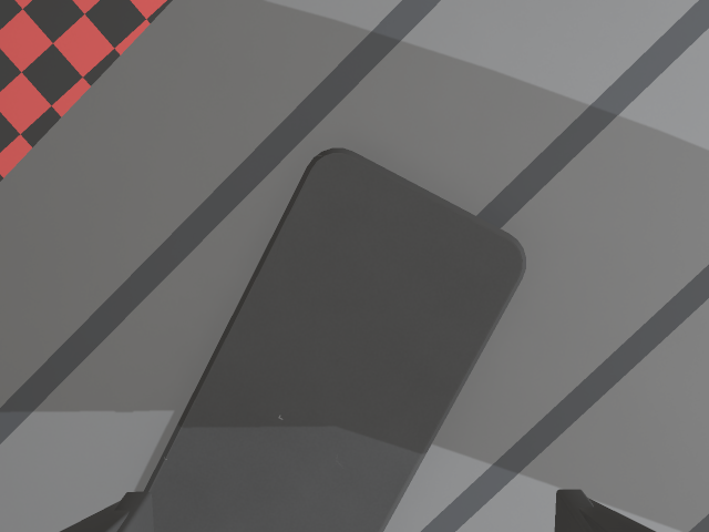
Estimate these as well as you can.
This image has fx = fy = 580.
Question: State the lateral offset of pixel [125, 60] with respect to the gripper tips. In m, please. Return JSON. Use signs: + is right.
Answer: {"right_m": -0.065}

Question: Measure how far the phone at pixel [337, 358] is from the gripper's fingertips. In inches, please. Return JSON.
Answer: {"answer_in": 1.8}

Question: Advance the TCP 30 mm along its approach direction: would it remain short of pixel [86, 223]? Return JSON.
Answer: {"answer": true}

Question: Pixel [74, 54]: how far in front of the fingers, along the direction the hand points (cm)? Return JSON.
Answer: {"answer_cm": 5.1}

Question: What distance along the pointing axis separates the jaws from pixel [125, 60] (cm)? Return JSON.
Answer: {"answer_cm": 5.1}

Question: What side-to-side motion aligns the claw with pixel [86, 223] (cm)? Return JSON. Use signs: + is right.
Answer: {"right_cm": -7.8}

